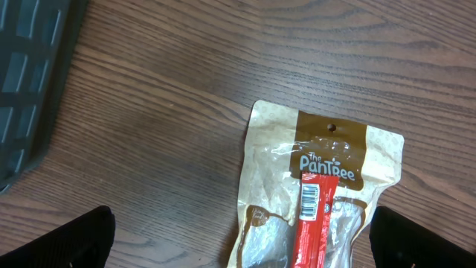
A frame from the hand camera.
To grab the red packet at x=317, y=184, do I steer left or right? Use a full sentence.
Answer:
In the photo, the red packet is found to the right of the gripper.
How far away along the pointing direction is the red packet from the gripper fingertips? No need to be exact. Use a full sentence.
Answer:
In the gripper's forward direction, the gap from the tips to the red packet measures 10 centimeters.
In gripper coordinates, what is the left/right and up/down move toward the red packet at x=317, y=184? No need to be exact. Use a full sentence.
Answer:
To line the gripper up with the red packet at x=317, y=184 in its own frame, it should move 7 centimeters to the right and 6 centimeters down.
